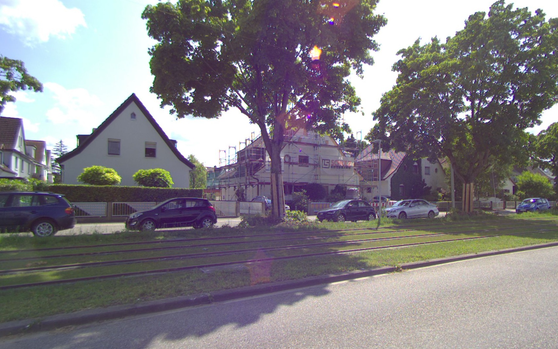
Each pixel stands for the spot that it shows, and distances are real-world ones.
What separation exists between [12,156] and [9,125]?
398 centimetres

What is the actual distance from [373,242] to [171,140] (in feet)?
70.6

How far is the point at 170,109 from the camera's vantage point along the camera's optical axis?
15832mm

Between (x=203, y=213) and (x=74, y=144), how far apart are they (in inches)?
581

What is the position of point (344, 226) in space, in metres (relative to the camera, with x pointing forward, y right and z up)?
(14.82, 3.06, -2.31)

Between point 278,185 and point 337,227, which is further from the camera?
point 278,185

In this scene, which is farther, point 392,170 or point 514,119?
point 392,170

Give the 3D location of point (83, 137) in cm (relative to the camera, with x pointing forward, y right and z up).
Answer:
(2427, -1433, 256)

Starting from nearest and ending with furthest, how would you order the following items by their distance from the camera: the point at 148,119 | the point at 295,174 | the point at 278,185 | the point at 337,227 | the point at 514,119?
the point at 337,227, the point at 278,185, the point at 514,119, the point at 148,119, the point at 295,174

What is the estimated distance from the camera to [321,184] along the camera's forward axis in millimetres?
32151

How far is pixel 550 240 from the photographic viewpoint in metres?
10.1

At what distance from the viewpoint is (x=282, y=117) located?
18.3 metres

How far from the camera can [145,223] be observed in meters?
13.6

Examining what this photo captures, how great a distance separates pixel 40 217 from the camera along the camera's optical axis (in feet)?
39.0

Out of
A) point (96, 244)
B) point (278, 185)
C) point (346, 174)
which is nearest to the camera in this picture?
point (96, 244)

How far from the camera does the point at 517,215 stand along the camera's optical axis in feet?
72.7

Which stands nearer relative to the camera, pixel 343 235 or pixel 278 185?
pixel 343 235

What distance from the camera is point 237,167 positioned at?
1266 inches

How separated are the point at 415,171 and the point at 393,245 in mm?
35827

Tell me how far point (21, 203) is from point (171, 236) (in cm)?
555

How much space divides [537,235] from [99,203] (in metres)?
21.7

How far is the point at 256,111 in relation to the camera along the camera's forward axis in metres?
16.5

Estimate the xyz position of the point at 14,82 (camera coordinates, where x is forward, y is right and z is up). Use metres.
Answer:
(12.00, -9.47, 3.15)
